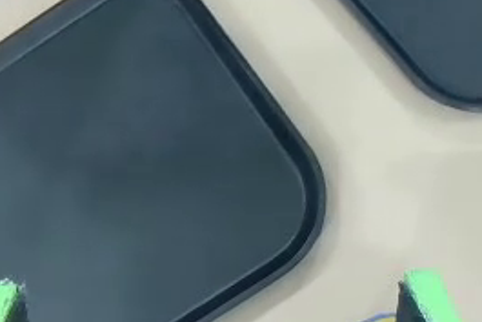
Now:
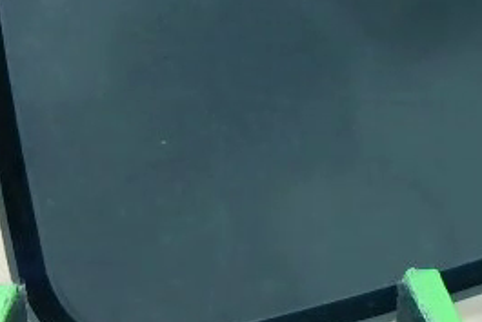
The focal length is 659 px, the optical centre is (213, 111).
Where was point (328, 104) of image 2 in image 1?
[55, 246]
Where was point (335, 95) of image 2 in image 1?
[58, 239]
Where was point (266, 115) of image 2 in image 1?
[20, 265]
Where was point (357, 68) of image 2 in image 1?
[68, 216]
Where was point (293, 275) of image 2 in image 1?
out of view
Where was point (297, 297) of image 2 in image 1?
out of view
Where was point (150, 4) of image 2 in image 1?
out of view
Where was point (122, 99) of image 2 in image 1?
out of view
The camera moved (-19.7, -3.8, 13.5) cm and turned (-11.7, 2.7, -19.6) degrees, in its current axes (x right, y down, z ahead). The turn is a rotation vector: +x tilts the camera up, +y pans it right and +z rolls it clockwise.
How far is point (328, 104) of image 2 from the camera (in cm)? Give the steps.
Same point in image 1: (55, 246)
Lens distortion: too large to triangulate
Depth: about 31.1 cm
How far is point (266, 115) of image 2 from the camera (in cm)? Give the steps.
Same point in image 1: (20, 265)
Lens distortion: too large to triangulate
Depth: about 31.2 cm
